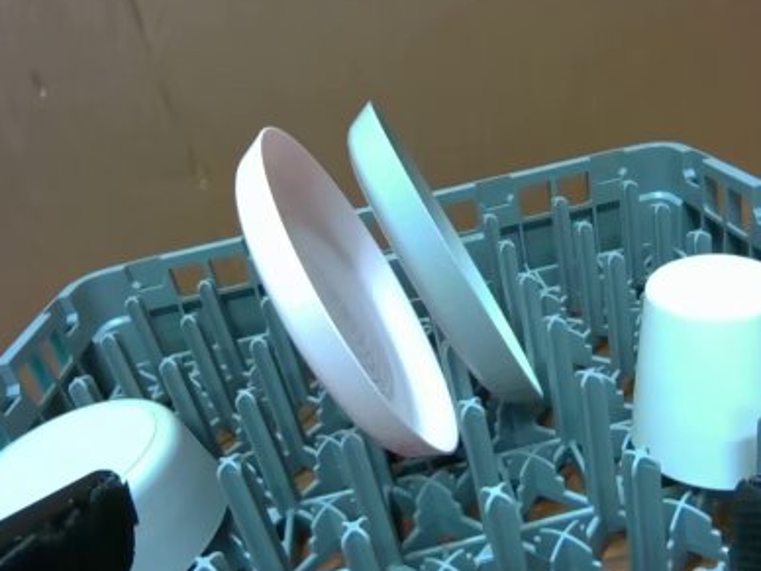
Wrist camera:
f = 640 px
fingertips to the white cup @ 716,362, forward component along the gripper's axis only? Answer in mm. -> Approximately 147 mm.
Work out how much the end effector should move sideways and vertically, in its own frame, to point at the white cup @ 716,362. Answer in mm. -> It's 115 mm to the right and 67 mm down in the gripper's frame.
